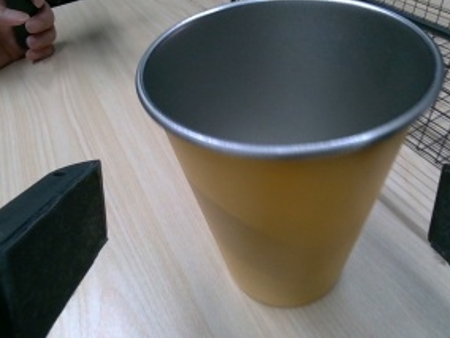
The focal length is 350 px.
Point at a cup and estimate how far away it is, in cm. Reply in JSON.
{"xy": [292, 148], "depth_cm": 7.1}
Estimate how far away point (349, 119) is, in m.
0.139
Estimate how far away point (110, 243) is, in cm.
19.0
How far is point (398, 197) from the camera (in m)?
0.193
